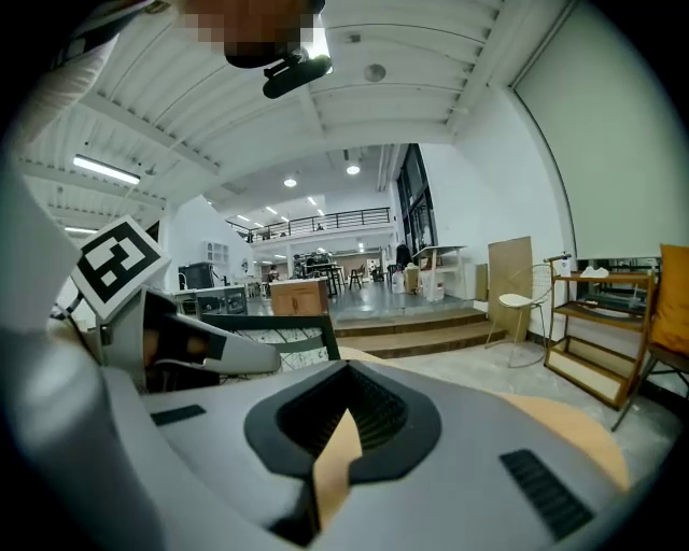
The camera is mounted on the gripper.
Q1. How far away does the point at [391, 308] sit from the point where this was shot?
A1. about 82.0 in

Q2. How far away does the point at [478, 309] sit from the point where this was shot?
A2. about 67.3 in

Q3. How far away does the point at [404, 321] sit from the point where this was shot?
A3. about 68.3 in

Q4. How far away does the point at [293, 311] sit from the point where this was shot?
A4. about 67.9 in

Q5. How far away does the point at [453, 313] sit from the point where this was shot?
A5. about 67.0 in

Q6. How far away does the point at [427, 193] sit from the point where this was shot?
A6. about 150.3 in

